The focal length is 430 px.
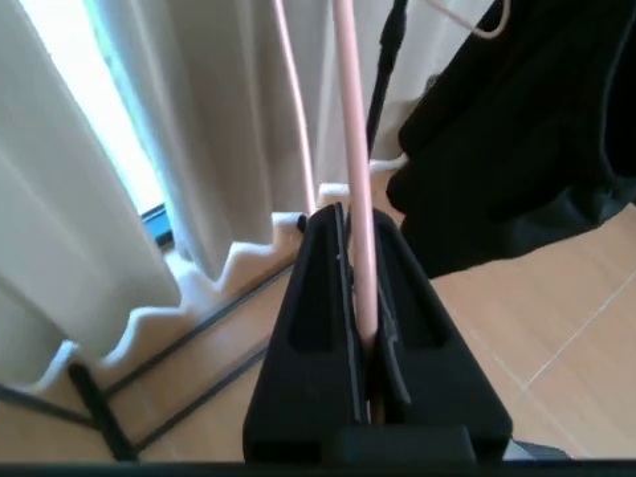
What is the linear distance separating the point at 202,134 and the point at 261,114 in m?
0.142

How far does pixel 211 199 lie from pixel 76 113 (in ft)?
1.355

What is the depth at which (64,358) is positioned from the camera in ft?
3.698

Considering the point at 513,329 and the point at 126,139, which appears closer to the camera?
the point at 126,139

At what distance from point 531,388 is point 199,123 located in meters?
1.092

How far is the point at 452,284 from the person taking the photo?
1.329 metres

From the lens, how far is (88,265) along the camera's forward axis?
94.2 centimetres

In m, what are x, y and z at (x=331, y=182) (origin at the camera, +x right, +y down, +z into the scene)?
(0.046, -0.188, 1.451)

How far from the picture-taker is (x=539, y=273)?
53.68 inches

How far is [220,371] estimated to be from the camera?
1.168m

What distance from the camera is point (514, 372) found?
1208mm

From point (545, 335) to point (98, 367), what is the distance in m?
1.253

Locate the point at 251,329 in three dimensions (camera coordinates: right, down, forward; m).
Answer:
(-0.189, 0.256, 1.230)

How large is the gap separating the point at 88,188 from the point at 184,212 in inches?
8.28

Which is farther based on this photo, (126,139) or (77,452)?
(77,452)

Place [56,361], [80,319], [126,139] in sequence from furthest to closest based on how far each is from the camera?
1. [56,361]
2. [80,319]
3. [126,139]

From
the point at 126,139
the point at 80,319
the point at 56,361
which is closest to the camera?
the point at 126,139

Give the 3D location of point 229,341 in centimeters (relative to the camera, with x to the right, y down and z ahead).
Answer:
(-24.5, 28.5, 120.9)

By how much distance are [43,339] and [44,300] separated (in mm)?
235

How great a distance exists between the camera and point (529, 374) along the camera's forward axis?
1209mm

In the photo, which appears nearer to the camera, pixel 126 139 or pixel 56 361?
pixel 126 139

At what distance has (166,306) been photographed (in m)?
1.214

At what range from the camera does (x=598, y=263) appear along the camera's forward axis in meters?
1.395
